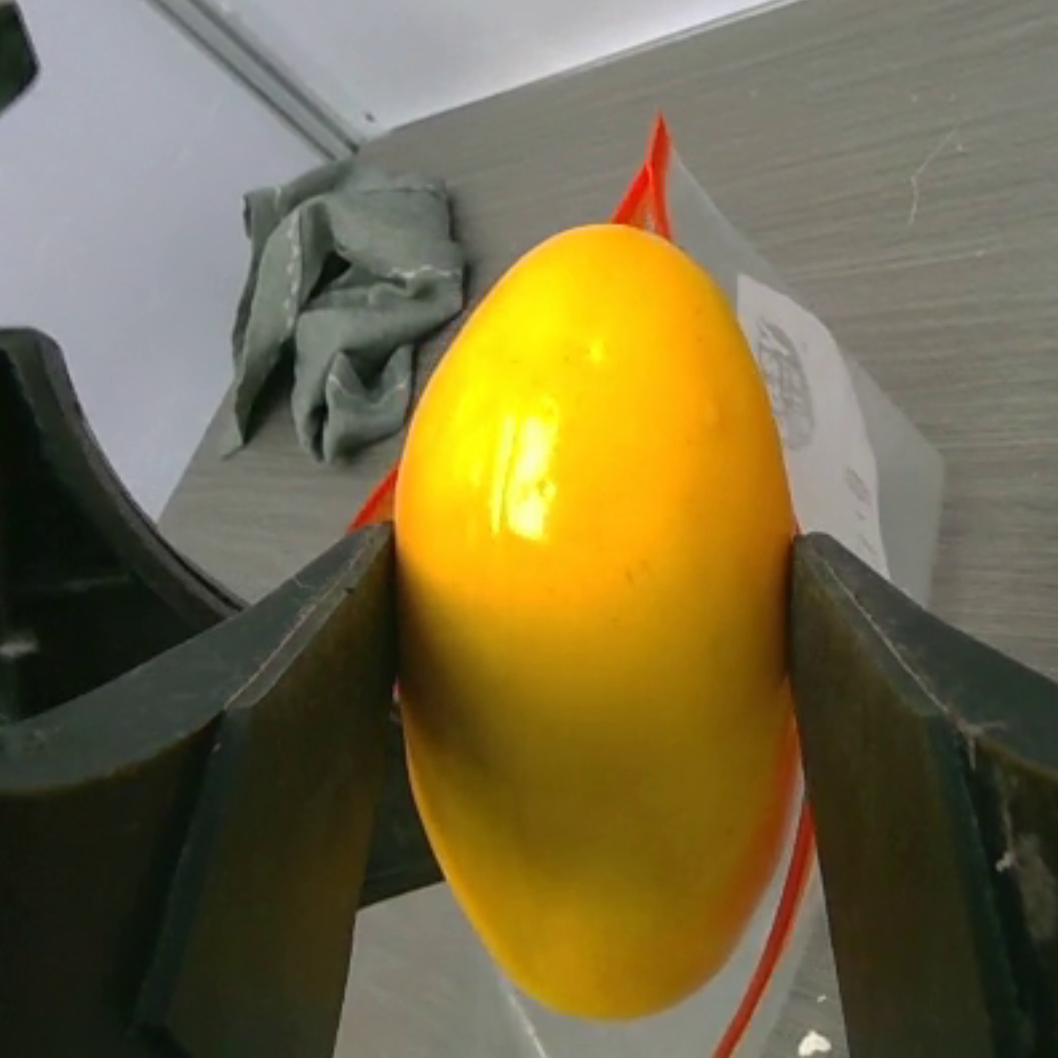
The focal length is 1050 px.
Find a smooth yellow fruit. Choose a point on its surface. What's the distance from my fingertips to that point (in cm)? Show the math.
Where the fingertips would meet: pixel (592, 555), depth ≈ 14.9 cm
Smooth yellow fruit: pixel (597, 516), depth ≈ 12.3 cm
Forward = object depth − fingertip depth = 12.3 − 14.9 = -2.6 cm
Right of the fingertips ≈ 0.1 cm
Down from the fingertips ≈ -0.8 cm
Distance = √(forward² + right² + down²) = √((-2.6)² + 0.1² + (-0.8)²) = 2.7 cm
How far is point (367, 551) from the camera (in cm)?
13.3
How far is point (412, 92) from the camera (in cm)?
86.5
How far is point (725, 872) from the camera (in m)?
0.138
